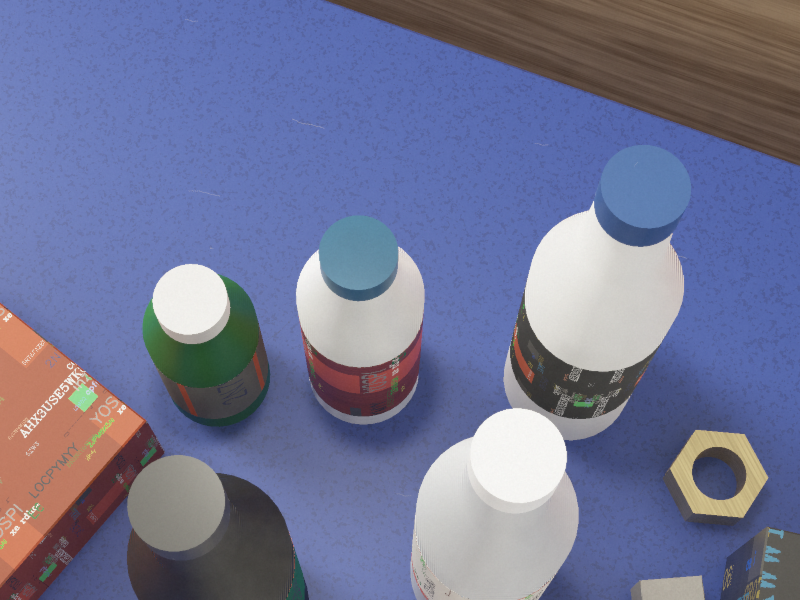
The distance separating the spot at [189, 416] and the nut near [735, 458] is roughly 0.252 m.
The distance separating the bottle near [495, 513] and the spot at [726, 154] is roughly 0.331 m.
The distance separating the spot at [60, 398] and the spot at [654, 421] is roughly 0.273 m.
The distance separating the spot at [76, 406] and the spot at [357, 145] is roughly 0.201 m.
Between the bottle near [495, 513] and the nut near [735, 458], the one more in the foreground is the bottle.
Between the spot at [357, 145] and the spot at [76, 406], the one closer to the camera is the spot at [76, 406].
